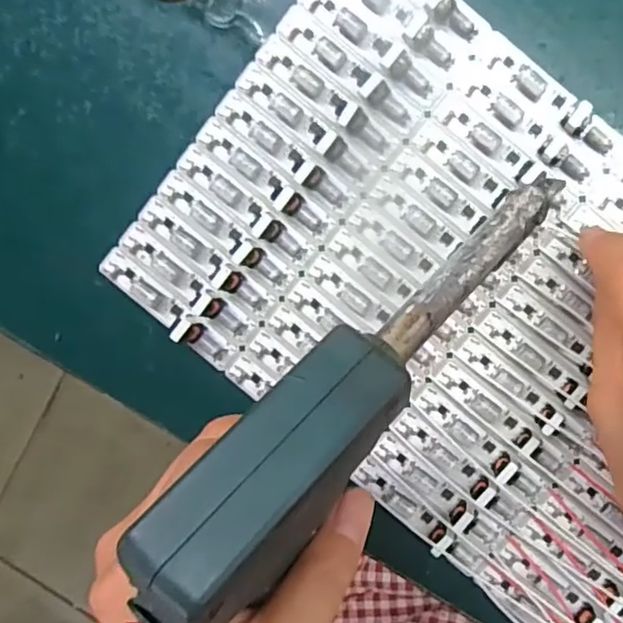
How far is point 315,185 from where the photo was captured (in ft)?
0.89

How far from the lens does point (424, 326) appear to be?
0.587 feet

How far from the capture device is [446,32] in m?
0.25

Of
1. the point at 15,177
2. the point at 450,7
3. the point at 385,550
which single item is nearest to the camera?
the point at 450,7

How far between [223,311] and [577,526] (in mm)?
189

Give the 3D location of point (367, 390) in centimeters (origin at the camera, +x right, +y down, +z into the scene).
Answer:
(1.6, 2.1, 16.1)

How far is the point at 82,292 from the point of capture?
313mm

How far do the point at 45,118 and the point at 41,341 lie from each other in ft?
0.34

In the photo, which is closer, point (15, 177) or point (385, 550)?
point (385, 550)

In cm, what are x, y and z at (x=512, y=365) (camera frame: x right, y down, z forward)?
(9.1, 2.4, 25.9)

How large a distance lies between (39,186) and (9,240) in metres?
0.03

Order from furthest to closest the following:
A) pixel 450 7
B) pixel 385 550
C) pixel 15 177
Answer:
1. pixel 15 177
2. pixel 385 550
3. pixel 450 7

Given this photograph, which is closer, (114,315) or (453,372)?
(453,372)

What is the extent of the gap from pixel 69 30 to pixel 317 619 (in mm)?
270

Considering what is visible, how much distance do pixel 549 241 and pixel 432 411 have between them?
0.303 ft

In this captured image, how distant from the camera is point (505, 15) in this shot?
24.9cm

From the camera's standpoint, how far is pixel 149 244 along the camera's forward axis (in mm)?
300

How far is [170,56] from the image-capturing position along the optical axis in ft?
0.96

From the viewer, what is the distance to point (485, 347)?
26.3 cm

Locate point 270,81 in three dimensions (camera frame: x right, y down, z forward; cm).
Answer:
(-1.4, -10.0, 27.8)

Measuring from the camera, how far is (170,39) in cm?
29.1

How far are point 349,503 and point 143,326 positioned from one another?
5.61 inches

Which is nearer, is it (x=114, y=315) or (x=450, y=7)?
(x=450, y=7)
